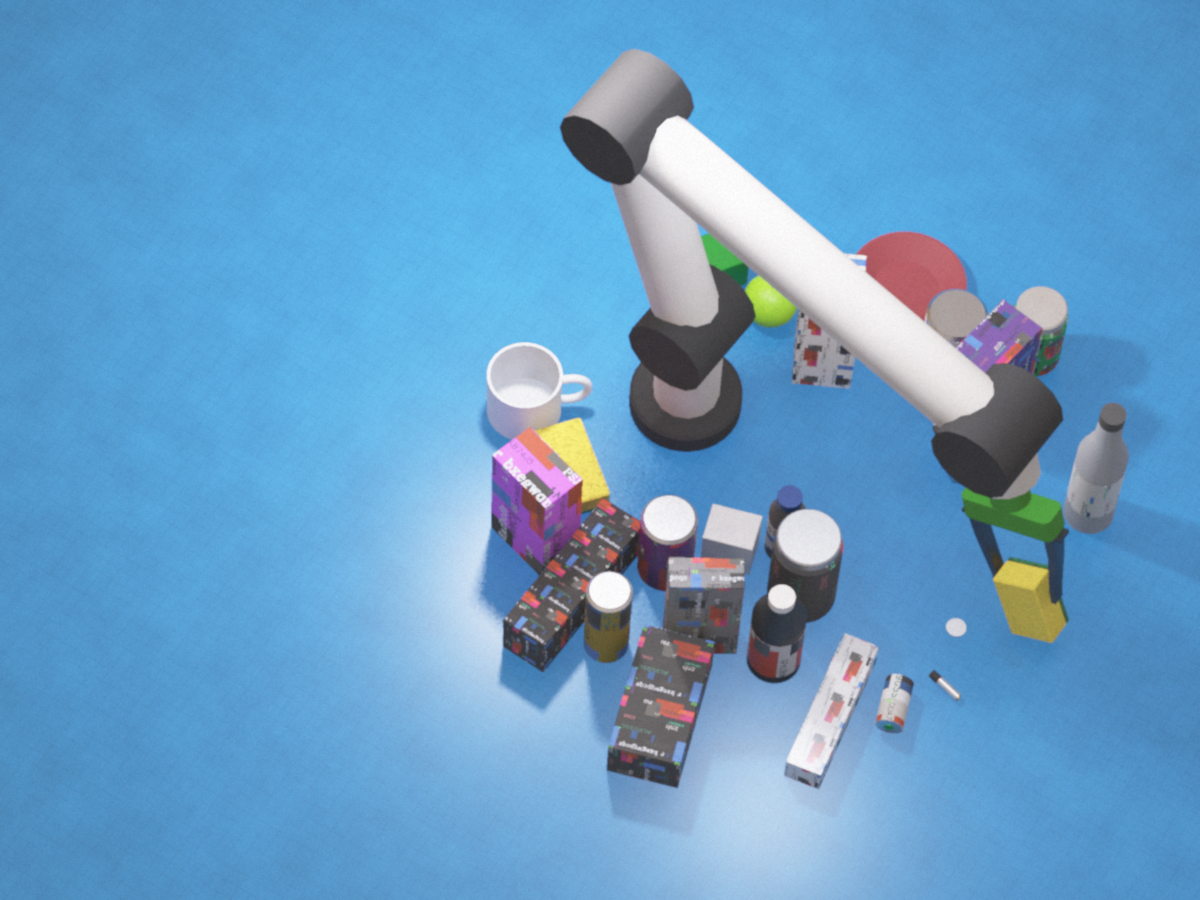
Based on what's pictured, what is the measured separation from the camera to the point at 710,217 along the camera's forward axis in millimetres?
4936

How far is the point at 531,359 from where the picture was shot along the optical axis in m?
5.341

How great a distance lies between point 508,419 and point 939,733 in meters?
0.635

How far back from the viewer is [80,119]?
555.2 centimetres

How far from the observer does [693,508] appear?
516.5 cm

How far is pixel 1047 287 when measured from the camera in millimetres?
5341

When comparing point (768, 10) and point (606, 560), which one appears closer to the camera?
point (606, 560)

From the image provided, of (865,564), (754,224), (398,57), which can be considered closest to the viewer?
(754,224)

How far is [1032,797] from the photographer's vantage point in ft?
16.817

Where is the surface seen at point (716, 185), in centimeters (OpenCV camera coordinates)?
(12.8, -29.2, 492.4)

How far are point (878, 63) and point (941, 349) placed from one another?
772 mm

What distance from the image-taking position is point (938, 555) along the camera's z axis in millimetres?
5280

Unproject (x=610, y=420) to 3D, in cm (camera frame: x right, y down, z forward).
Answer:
(1.3, -3.5, 535.9)

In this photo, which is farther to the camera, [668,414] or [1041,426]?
[668,414]

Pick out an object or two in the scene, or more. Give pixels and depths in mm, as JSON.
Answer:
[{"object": "coin", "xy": [956, 627], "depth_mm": 5230}, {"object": "bottle", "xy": [776, 635], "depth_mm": 5092}]

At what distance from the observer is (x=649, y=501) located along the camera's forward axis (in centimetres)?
516.9

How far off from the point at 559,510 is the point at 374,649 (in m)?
0.277

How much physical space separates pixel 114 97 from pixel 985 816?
4.688 ft
